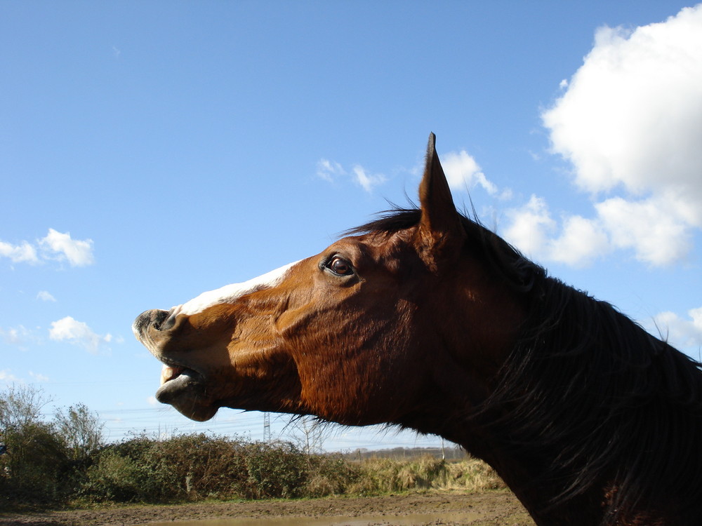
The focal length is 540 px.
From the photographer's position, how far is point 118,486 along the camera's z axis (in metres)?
25.6

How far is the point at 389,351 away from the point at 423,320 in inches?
8.0

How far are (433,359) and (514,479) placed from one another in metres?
0.61

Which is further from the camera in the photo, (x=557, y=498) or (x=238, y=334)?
(x=238, y=334)

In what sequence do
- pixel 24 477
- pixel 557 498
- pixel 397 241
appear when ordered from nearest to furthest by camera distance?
pixel 557 498
pixel 397 241
pixel 24 477

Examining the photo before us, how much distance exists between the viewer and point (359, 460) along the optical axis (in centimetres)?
2772

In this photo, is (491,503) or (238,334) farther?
(491,503)

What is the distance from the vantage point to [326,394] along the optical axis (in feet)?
7.96

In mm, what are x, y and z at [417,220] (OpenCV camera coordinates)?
(327, -210, 2654)

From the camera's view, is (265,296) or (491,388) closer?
(491,388)

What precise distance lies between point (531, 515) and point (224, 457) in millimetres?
27183

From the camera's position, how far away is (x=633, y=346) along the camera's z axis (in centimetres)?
221

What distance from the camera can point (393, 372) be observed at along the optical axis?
231 cm

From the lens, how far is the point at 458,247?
2439 mm

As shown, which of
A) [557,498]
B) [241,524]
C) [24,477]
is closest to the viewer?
[557,498]

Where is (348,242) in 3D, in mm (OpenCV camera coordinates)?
(-12, -101, 2631)

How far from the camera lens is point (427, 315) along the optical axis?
238 centimetres

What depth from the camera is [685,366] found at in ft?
7.27

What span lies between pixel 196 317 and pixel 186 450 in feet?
90.0

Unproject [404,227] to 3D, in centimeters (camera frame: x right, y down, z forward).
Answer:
(26, -18, 267)

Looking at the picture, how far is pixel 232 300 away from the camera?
2.71 metres

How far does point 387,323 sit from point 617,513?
114 cm

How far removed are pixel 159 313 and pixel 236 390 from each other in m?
0.56
